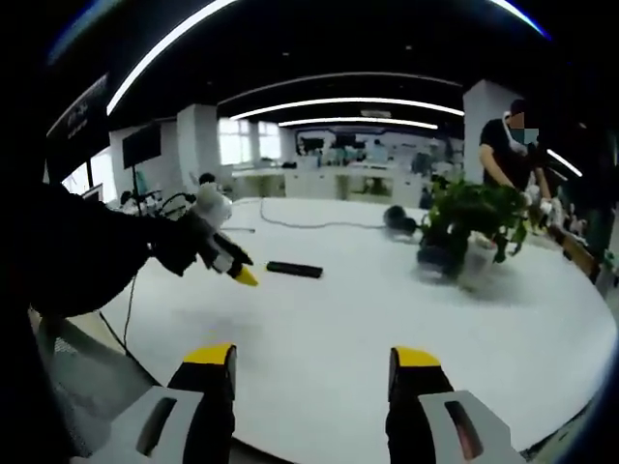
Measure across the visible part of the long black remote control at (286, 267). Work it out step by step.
True size ≈ 14.6 cm
Endpoints: (267, 265), (322, 273)
Size in the image = √((322 - 267)² + (273 - 265)²) = 56 px
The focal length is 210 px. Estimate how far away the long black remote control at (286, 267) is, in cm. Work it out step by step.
Depth = focal length × true size / size in the image = 210 × 14.6 / 56 = 54.8 cm
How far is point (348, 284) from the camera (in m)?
0.468
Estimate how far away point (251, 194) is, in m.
3.329
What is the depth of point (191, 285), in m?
0.471
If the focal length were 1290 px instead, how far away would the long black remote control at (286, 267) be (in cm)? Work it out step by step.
Depth = focal length × true size / size in the image = 1290 × 14.6 / 56 = 336.3 cm
